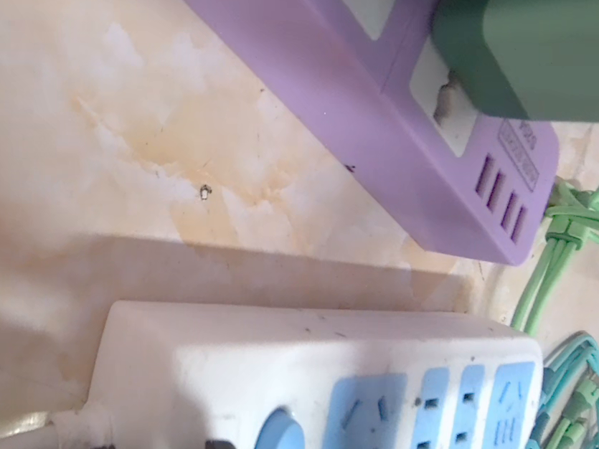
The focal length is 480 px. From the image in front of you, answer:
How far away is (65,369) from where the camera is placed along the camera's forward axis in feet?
0.338

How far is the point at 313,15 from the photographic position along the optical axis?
106 mm

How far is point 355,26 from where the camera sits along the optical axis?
11.4cm

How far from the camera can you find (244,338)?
108mm

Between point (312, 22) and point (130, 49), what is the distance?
4.1 centimetres

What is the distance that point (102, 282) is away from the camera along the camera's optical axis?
0.351 ft

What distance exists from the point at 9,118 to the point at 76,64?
1.9cm

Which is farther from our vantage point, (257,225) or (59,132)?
(257,225)

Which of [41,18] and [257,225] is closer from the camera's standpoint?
[41,18]

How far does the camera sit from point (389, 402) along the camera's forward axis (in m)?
0.149

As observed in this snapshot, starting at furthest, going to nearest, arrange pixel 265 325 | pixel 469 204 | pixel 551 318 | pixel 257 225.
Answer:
pixel 551 318, pixel 469 204, pixel 257 225, pixel 265 325

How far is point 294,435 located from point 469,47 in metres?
0.097

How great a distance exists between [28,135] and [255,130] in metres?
0.065

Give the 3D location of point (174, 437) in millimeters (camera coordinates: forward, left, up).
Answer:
(93, 24, -39)

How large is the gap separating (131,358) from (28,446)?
2.7 cm

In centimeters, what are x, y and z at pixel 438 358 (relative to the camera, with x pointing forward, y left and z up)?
(16.7, -3.9, -3.7)

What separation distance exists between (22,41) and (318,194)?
0.100 metres

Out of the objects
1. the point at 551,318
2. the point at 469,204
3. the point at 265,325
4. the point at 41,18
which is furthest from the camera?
the point at 551,318

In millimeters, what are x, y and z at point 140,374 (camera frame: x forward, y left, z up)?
(97, 33, -29)

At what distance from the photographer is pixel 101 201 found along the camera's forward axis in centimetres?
10.4

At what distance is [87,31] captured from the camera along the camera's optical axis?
0.095 meters

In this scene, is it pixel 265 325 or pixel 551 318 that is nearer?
pixel 265 325

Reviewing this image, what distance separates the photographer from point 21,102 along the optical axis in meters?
0.086
